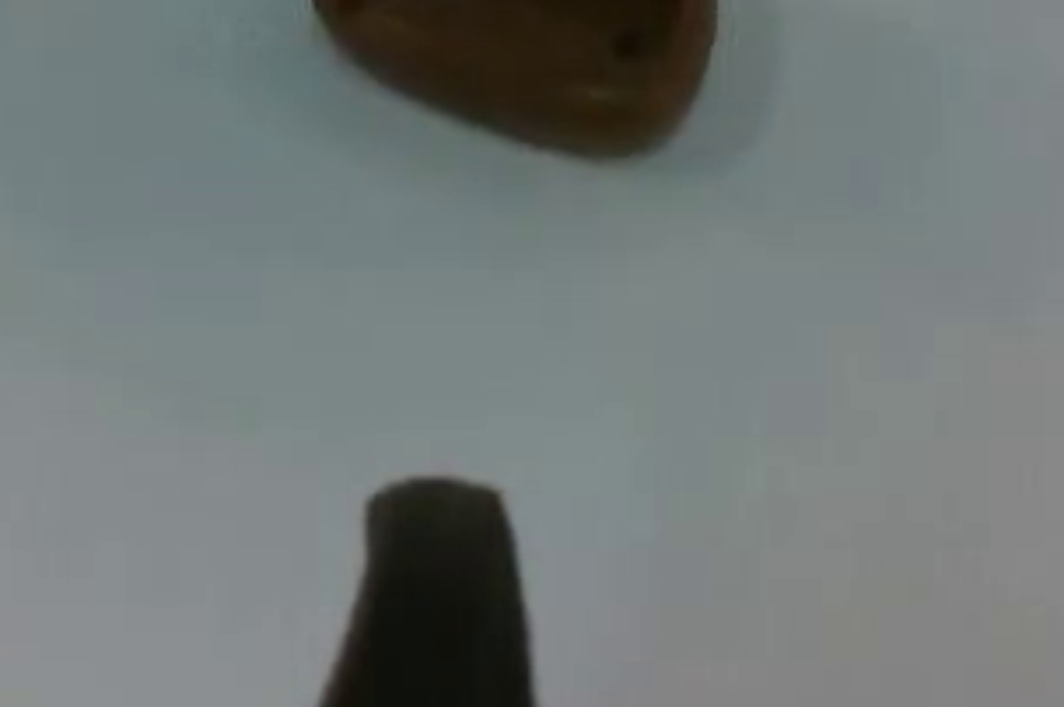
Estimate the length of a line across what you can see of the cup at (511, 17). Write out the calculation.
Physical size ≈ 9.2 cm
Opposite edges: (316, 17), (715, 17)
Apparent size = 715 - 316 = 399 px
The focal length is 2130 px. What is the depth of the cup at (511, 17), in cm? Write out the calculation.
Depth = focal length · physical size / apparent size = 2130 · 9.2 / 399 = 49.1 cm
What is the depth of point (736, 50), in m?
0.509
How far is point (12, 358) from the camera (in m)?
0.460
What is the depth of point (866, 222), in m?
0.474
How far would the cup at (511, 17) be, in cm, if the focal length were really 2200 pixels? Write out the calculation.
Depth = focal length · physical size / apparent size = 2200 · 9.2 / 399 = 50.7 cm
